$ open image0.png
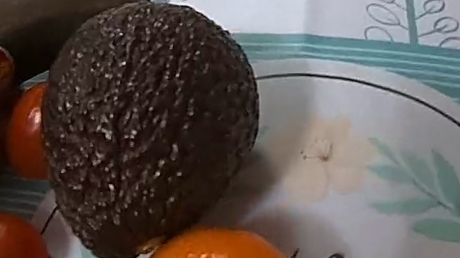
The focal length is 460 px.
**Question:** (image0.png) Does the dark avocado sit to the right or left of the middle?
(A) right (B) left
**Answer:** B

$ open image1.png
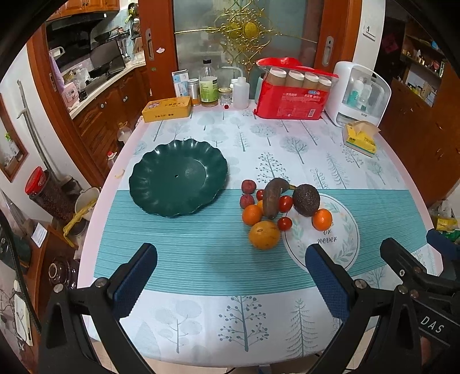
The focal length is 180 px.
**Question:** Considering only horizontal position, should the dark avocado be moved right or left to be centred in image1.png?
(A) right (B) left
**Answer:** B

